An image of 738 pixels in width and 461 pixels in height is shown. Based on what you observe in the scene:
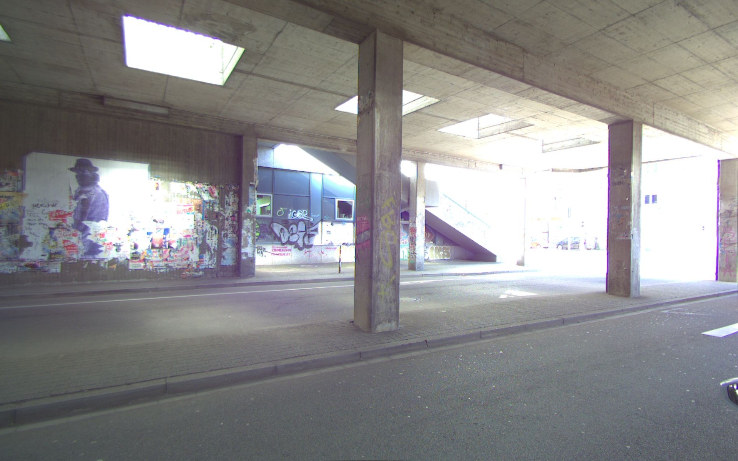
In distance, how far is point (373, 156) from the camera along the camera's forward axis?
5.22m

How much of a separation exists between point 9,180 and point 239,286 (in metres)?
6.10

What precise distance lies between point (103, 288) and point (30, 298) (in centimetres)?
144

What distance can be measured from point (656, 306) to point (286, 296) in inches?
315

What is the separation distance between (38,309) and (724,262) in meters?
19.0

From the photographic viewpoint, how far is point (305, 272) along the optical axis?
13399mm

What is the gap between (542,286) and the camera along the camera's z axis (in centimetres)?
1073

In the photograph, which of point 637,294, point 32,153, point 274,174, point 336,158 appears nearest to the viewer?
point 637,294

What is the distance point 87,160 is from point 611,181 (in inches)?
536

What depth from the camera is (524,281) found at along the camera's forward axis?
12.1 meters

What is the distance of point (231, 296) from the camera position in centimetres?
882

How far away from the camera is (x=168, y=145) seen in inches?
445

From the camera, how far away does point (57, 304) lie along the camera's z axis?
7513mm

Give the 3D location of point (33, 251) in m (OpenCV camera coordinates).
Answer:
(-8.69, 0.44, 9.72)

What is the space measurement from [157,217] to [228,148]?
115 inches

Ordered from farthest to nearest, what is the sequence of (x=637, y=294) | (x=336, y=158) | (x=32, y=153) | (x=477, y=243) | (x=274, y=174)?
(x=477, y=243)
(x=274, y=174)
(x=336, y=158)
(x=32, y=153)
(x=637, y=294)

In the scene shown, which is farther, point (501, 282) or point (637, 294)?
point (501, 282)

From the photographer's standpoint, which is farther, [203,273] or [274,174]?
[274,174]

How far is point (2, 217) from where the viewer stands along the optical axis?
939cm

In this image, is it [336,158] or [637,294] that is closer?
[637,294]

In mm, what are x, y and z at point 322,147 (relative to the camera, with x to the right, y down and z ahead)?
(-1833, -3092, 14144)

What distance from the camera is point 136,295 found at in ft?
28.5

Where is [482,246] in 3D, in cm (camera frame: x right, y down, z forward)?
(609, 70, 2081)
